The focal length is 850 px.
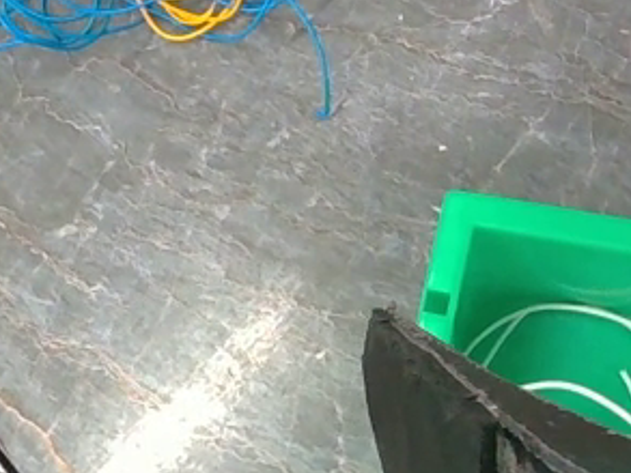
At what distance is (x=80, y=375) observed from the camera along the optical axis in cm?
34.6

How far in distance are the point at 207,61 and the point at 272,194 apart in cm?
7.3

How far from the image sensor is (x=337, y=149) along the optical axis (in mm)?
357

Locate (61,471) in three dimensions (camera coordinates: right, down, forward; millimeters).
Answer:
(-105, 97, 336)

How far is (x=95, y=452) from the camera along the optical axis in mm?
336

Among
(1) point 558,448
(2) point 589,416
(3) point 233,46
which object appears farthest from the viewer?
(3) point 233,46

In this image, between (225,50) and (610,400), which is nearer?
(610,400)

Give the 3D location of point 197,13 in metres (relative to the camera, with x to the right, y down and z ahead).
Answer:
(-0.055, -0.102, 0.382)

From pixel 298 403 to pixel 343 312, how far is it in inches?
1.55

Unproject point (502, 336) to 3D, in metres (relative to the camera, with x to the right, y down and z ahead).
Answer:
(0.065, 0.035, 0.313)

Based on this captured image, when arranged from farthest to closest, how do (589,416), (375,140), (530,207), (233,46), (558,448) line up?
(233,46) → (375,140) → (589,416) → (530,207) → (558,448)

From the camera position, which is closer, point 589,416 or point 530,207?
point 530,207

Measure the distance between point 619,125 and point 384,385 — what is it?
0.765ft

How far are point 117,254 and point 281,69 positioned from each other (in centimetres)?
10.8

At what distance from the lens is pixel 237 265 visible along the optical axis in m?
0.349

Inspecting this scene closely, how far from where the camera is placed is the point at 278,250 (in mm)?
348

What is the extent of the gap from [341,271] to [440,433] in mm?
227

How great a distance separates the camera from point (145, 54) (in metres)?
0.385

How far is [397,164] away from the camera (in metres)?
0.351

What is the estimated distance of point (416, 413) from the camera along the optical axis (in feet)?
0.412

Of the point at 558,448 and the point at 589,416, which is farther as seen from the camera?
the point at 589,416

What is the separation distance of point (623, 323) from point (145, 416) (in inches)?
7.13

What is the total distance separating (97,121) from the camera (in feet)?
1.244
